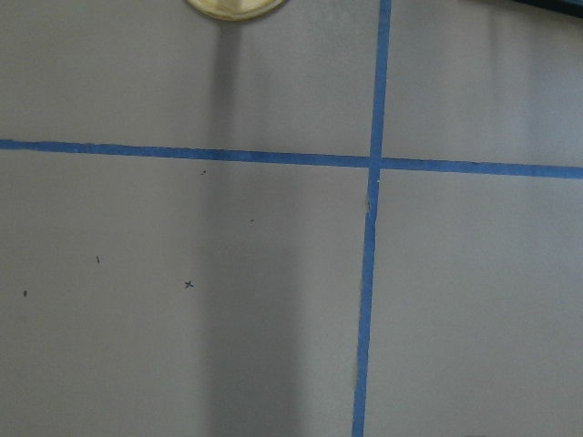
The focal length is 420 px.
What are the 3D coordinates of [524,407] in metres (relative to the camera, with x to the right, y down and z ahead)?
(0.202, 0.166, 0.366)

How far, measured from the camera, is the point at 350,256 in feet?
1.25

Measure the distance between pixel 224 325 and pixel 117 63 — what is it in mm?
273

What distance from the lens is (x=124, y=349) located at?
401 millimetres

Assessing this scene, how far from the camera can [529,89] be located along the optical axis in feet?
1.22

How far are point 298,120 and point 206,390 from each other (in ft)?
0.87

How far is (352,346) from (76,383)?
0.27 m

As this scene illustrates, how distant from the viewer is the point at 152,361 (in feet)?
1.30

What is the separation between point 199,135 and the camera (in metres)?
0.40

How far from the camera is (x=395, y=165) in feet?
1.25

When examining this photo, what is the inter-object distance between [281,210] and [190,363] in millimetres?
166

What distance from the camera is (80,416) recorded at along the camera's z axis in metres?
0.40

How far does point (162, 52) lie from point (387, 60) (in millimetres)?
213

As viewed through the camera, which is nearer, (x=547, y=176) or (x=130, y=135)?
(x=547, y=176)

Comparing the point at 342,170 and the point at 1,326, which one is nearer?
the point at 342,170

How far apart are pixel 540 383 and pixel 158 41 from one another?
46.8 cm

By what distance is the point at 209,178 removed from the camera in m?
0.40

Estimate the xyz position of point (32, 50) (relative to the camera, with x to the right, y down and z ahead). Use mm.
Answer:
(-260, -166, 418)

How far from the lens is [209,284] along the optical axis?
39.4cm

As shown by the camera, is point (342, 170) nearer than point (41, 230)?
Yes

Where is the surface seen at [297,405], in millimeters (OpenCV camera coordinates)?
(4, 172, 384)
